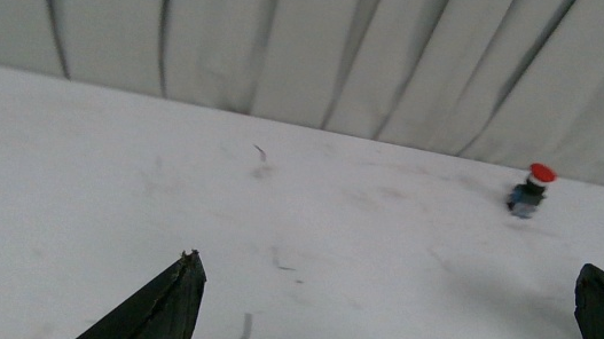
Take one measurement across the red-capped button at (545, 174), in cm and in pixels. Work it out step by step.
Real size: about 3.6 cm
Opposite edges: (531, 165), (554, 180)
Size in the image = sqrt((554 - 531)^2 + (180 - 165)^2) = 27 px
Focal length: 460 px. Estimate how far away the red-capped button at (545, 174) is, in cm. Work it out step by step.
Depth = focal length * real size / size in the image = 460 * 3.6 / 27 = 61.3 cm
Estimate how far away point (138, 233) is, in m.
0.442
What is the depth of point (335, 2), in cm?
54.0
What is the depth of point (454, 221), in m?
0.602
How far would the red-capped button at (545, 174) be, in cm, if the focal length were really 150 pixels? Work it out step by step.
Depth = focal length * real size / size in the image = 150 * 3.6 / 27 = 20.0 cm
